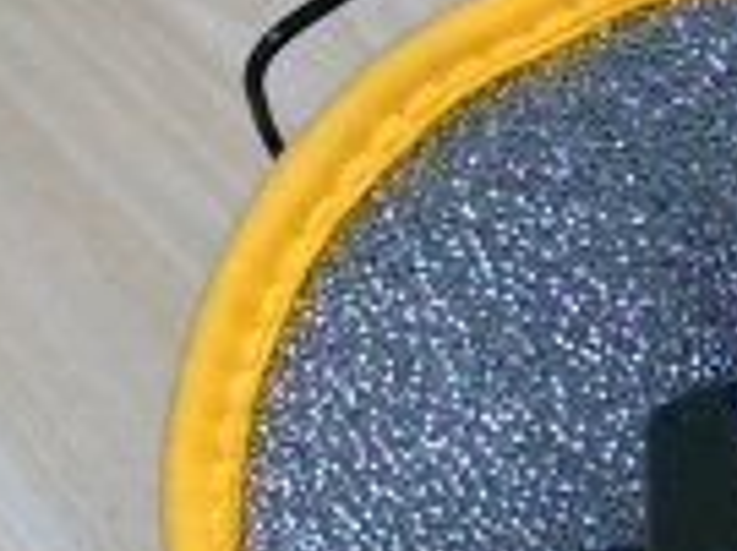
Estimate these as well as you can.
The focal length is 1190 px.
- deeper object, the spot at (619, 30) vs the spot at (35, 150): The spot at (35, 150)
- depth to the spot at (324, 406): 13 cm
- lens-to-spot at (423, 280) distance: 13 cm
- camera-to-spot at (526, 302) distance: 13 cm
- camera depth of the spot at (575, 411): 12 cm
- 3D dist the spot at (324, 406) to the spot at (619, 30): 5 cm
